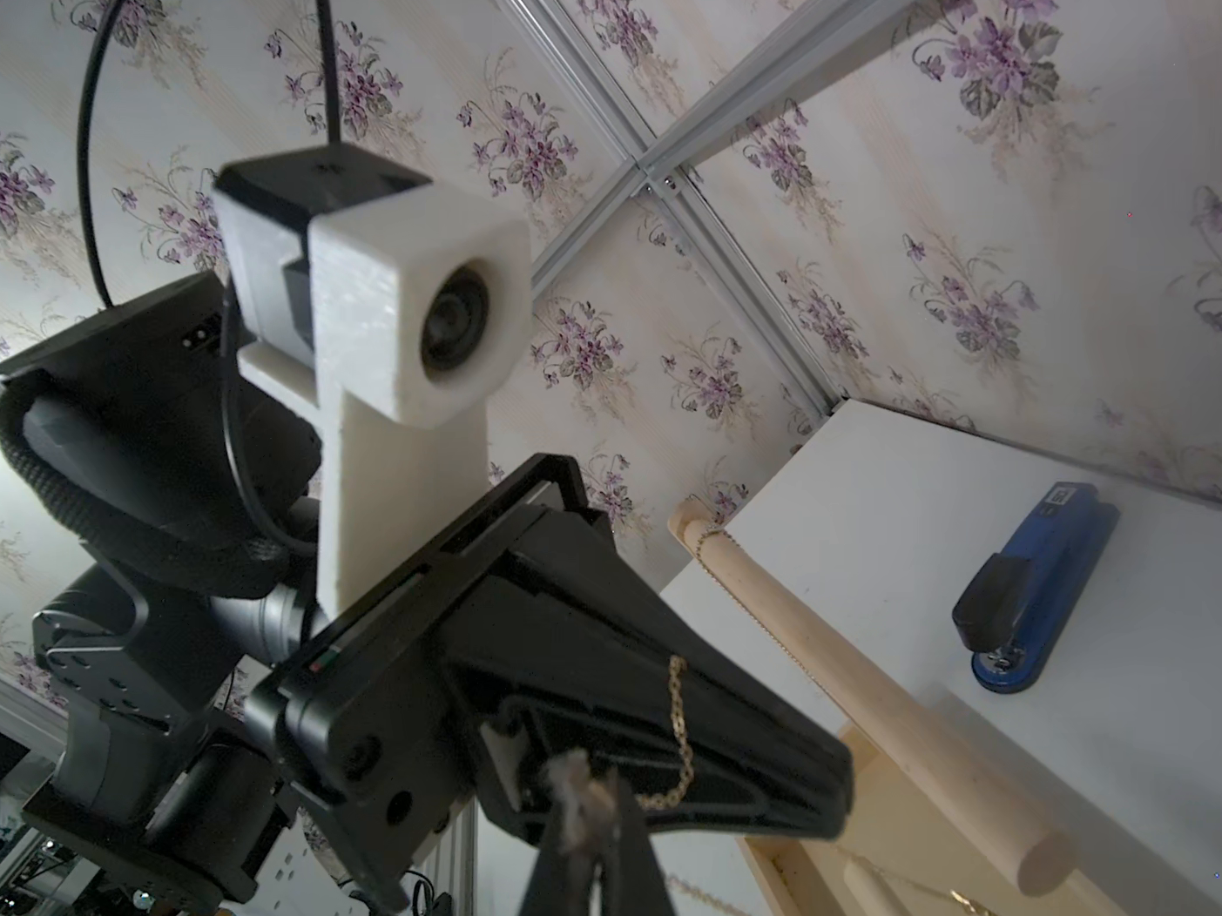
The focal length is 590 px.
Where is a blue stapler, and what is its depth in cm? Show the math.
Pixel: (1011, 609)
Edges: (977, 679), (1077, 482)
Span in pixels = √((1077 - 977)² + (679 - 482)²) = 221 px
True span ≈ 15.1 cm
Depth = focal length · true span / span in pixels = 590 · 15.1 / 221 = 40.3 cm
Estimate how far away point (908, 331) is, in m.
0.580
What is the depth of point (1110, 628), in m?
0.383
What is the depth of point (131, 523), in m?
0.157
